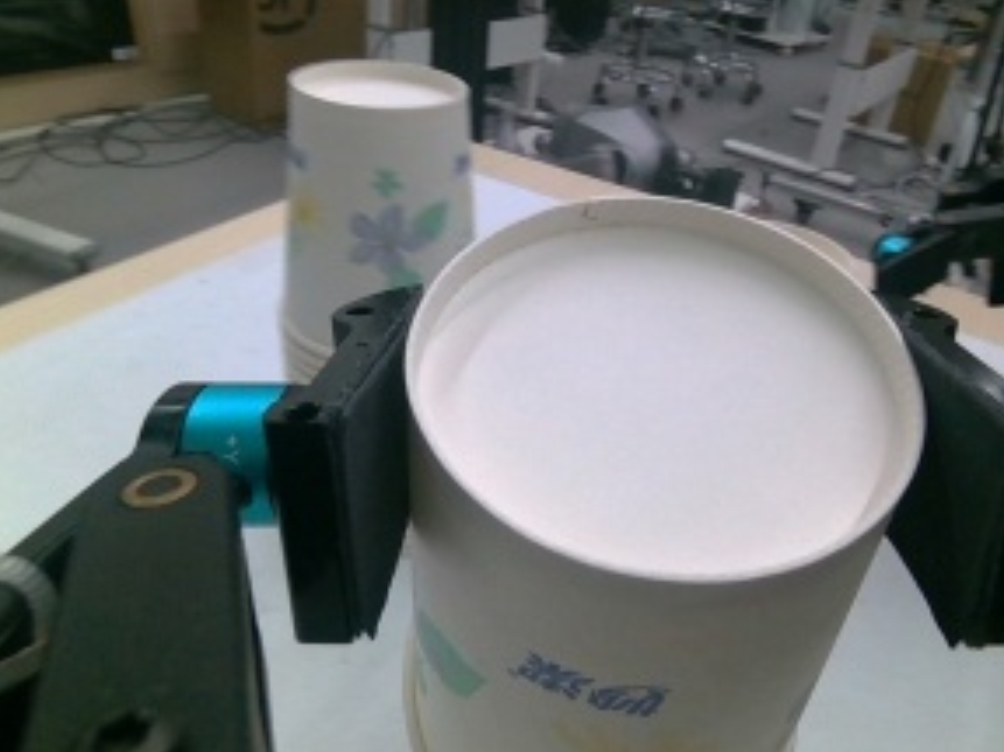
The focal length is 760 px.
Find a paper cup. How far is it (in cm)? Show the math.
Pixel: (379, 113)
Endpoints: (289, 203), (471, 206)
Size in pixels = √((471 − 289)² + (206 − 203)²) = 182 px
Actual size ≈ 5.5 cm
Depth = focal length × actual size ÷ size in pixels = 760 × 5.5 ÷ 182 = 23.0 cm
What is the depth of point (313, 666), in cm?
25.4
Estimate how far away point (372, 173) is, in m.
0.22
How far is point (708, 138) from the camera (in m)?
2.89
